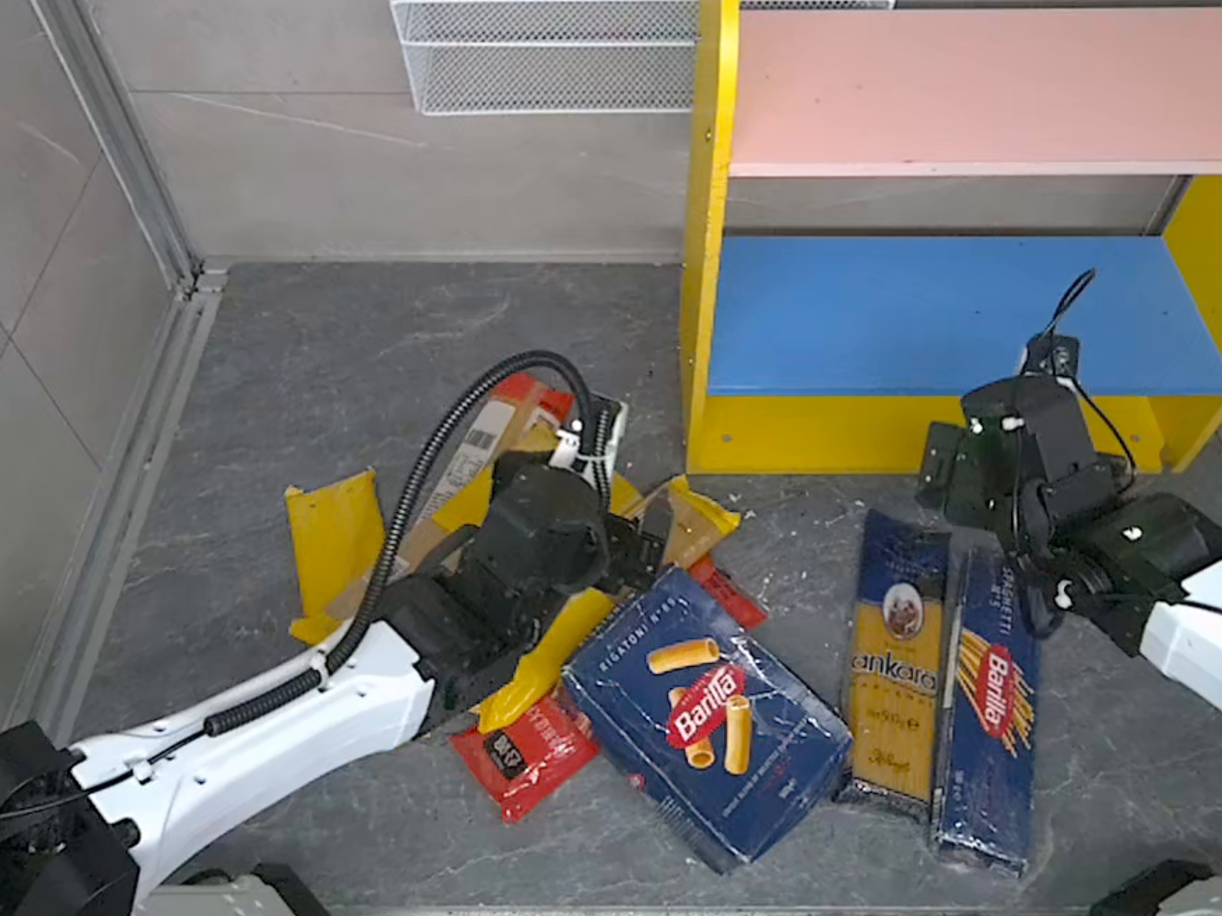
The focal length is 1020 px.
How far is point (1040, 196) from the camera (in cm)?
119.7
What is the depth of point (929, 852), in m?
0.817
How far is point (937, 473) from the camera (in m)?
0.759
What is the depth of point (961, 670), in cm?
87.7
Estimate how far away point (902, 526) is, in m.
0.994
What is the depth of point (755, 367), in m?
0.917
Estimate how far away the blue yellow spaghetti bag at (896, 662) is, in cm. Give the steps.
Edges: (891, 809), (901, 516)
Actual size ~ 26.7 cm
Size in pixels = sqrt((901 - 891)**2 + (809 - 516)**2) = 293 px
Distance from the camera = focal length * actual size / size in pixels = 1020 * 26.7 / 293 = 92.9 cm
